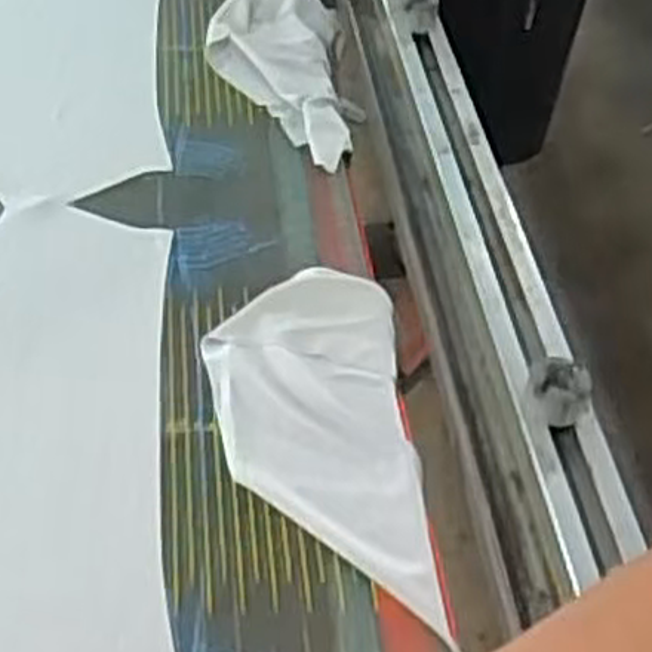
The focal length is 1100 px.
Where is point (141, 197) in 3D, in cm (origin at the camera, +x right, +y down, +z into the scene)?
(-15.6, -10.8, 92.2)

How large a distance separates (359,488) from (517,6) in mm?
841

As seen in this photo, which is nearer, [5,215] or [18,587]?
[18,587]

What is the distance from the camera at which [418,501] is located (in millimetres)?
746

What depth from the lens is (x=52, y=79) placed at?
1.11 meters

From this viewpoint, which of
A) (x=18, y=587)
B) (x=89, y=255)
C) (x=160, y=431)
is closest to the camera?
(x=18, y=587)

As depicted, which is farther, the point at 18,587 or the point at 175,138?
the point at 175,138

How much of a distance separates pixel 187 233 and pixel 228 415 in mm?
192

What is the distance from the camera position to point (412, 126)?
3.413ft

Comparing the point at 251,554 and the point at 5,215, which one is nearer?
the point at 251,554

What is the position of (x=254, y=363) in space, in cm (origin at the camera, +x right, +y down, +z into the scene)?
(-5.3, 2.7, 81.3)

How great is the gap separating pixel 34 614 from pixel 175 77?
0.55m

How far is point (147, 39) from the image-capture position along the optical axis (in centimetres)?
114.7

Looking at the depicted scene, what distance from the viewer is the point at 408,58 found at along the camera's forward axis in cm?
107.8

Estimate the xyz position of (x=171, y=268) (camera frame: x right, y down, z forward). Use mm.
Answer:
(-125, -46, 888)

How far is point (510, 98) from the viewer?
146.8 centimetres

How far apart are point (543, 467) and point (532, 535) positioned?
4.3 cm

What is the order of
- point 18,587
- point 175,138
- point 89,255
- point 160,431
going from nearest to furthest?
point 18,587
point 160,431
point 89,255
point 175,138

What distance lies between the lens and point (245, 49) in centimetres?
108.8

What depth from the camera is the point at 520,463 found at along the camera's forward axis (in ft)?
2.54

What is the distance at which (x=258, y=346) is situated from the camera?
822 millimetres

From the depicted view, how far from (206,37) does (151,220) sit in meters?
0.28

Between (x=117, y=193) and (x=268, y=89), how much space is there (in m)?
0.21
